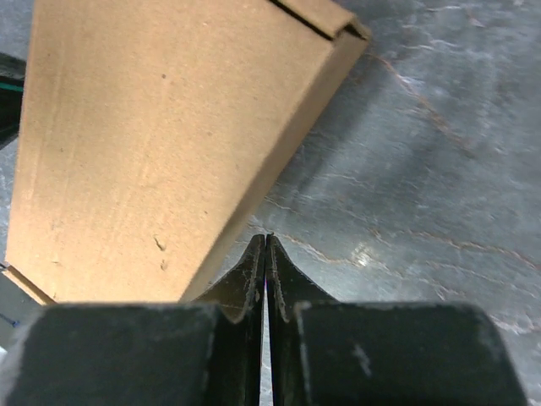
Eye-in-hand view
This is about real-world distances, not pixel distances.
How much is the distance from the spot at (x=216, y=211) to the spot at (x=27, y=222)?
0.098 m.
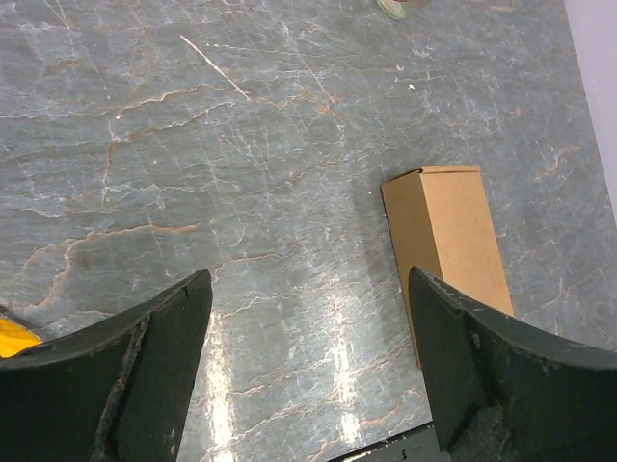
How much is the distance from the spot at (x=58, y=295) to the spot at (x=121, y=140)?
0.106 m.
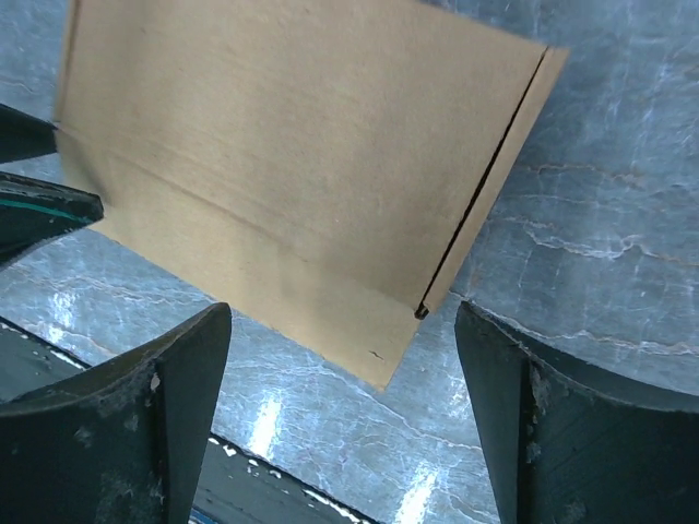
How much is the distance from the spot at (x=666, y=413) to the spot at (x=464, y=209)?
0.091 m.
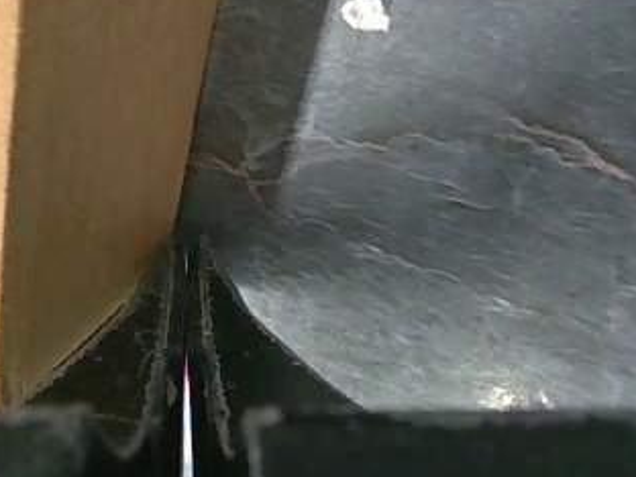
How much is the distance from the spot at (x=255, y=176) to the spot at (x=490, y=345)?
0.048 m.
